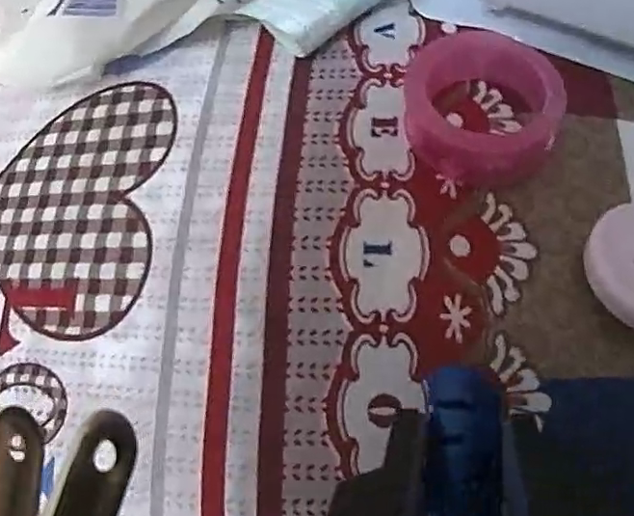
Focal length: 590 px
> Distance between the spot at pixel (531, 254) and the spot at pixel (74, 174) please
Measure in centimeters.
About 13.6cm.
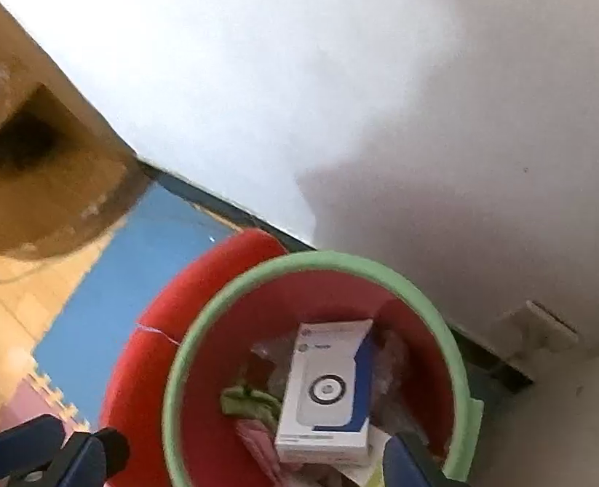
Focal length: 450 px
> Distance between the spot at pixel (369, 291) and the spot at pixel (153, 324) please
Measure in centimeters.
About 18.6cm.
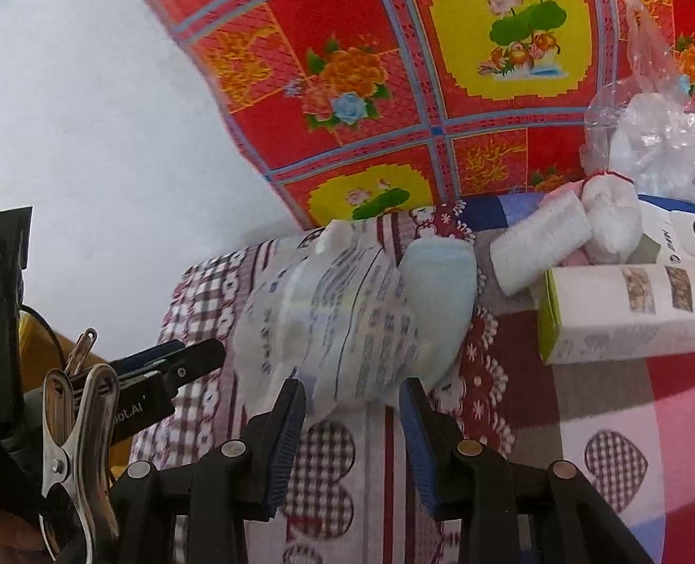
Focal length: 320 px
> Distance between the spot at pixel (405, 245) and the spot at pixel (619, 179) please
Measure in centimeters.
About 18.2cm.
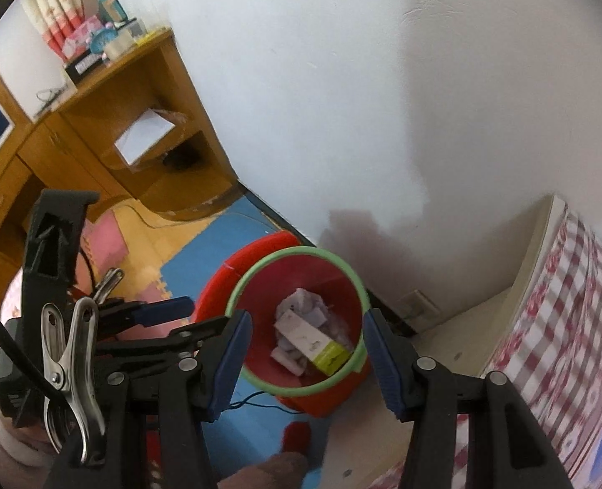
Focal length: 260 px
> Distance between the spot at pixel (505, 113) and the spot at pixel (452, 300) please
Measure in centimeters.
About 36.1cm.
